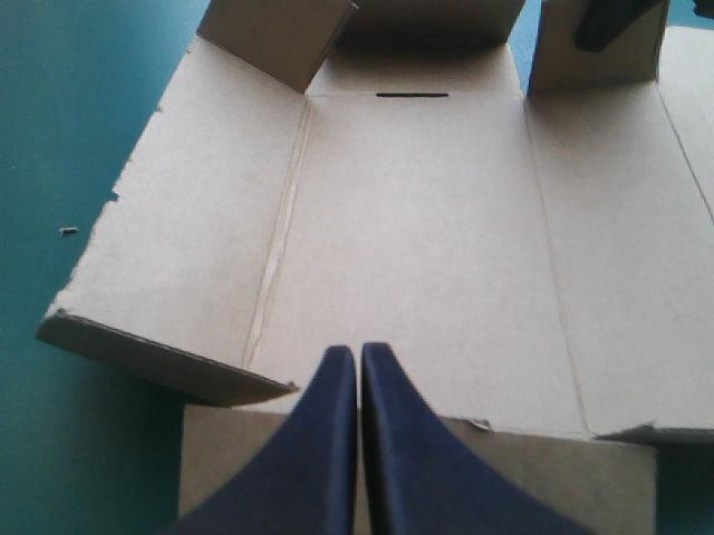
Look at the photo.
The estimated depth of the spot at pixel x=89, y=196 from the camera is 39 centimeters.
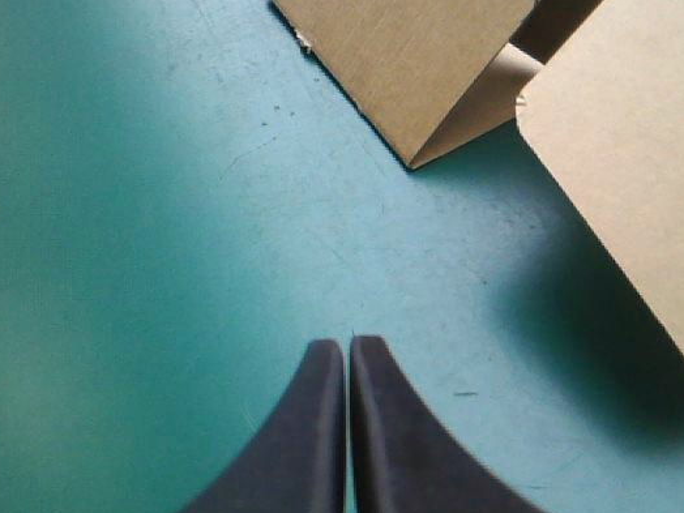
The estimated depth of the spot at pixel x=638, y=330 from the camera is 27 centimeters.
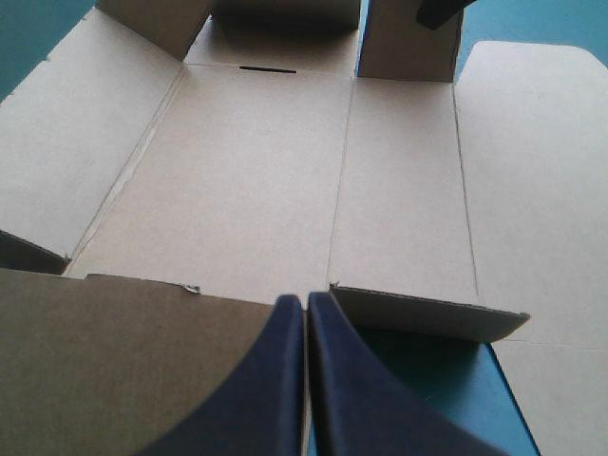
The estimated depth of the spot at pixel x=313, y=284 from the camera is 31 centimeters.
